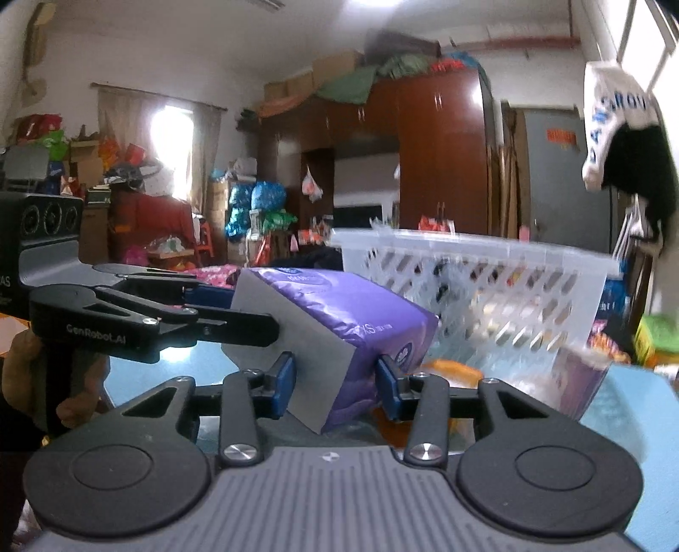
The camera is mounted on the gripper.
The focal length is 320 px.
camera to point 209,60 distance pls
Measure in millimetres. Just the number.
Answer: 3127
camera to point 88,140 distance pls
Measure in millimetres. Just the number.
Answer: 2169
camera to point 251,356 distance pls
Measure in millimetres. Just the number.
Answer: 176
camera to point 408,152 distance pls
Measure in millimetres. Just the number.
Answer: 2531
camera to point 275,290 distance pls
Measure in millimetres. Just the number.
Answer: 160
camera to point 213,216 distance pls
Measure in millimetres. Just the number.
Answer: 3604
